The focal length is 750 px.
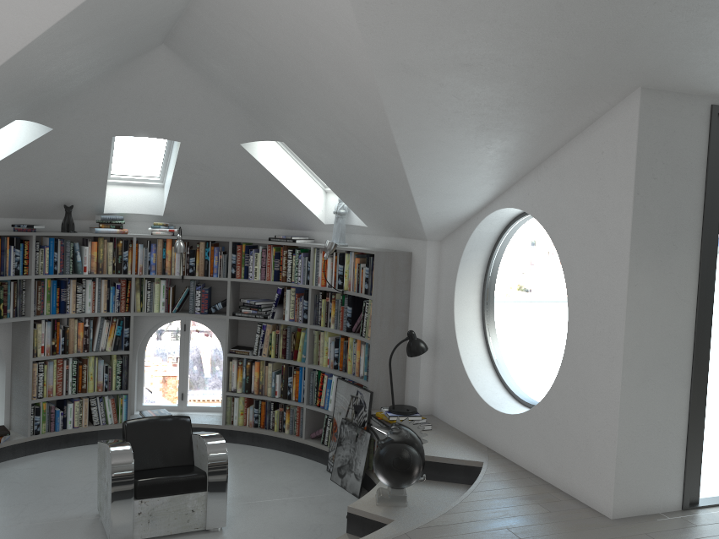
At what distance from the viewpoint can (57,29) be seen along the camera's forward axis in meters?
3.26

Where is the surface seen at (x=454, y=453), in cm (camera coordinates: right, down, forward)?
(68, 131, 538)

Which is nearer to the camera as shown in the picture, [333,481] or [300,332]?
[333,481]

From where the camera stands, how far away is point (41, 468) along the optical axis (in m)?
6.61

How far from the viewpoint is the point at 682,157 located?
14.1 feet

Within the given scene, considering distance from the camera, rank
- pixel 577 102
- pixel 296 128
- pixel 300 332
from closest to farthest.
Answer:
pixel 577 102 → pixel 296 128 → pixel 300 332

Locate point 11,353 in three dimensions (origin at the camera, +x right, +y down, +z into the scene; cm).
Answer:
(-327, 79, 706)

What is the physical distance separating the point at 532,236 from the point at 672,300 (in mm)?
28443

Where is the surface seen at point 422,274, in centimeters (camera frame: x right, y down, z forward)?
(53, 4, 632)

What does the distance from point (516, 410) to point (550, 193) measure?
1.63m

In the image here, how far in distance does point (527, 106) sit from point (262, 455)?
4.47 meters

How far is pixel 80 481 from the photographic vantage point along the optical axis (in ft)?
20.8

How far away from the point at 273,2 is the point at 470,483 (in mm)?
3434

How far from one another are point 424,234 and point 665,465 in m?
2.54

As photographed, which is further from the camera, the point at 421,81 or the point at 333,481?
the point at 333,481

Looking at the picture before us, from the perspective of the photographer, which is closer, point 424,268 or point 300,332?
point 424,268

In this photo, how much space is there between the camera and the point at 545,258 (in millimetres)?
32055

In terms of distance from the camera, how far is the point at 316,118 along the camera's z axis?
498 cm

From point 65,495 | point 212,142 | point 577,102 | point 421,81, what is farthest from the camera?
point 212,142

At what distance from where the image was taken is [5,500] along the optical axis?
19.3 feet

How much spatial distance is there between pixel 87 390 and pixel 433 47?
527 centimetres

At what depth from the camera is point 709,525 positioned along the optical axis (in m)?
4.30

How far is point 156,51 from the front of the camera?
5.58m
